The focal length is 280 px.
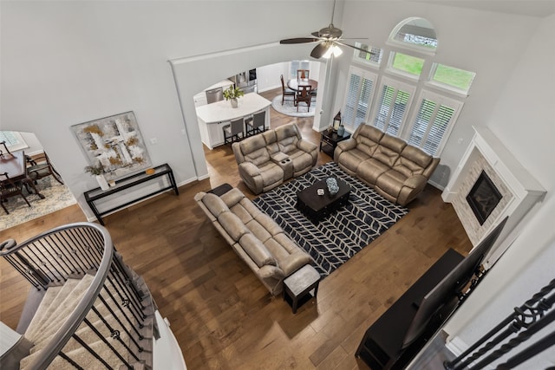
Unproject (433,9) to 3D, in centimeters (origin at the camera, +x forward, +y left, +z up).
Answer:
(566, -316, 356)

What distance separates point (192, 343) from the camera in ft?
13.4

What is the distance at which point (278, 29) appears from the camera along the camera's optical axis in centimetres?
634

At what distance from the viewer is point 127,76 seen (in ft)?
16.4

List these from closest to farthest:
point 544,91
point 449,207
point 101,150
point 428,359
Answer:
point 428,359 < point 544,91 < point 101,150 < point 449,207

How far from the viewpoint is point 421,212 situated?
6191 mm

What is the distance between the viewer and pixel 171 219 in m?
6.00

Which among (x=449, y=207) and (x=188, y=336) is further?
(x=449, y=207)

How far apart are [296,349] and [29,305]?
391 cm

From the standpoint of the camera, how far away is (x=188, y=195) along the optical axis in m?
6.63

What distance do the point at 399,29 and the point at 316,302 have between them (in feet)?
20.7

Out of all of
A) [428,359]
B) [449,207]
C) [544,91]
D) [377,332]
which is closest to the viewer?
[428,359]

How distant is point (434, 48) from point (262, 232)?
17.5 ft

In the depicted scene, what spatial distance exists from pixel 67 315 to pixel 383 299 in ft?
14.4

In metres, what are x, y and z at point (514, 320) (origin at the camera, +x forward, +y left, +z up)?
(1.37, -1.17, -0.67)

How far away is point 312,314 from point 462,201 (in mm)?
4049

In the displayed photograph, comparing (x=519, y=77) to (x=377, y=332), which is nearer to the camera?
(x=377, y=332)

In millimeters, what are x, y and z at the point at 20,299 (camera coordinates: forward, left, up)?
(4637, 4272, -1902)

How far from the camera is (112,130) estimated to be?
529 centimetres

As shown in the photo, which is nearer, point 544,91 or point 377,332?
point 377,332

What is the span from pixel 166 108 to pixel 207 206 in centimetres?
225

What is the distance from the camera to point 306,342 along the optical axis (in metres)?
4.10

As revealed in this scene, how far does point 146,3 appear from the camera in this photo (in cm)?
457
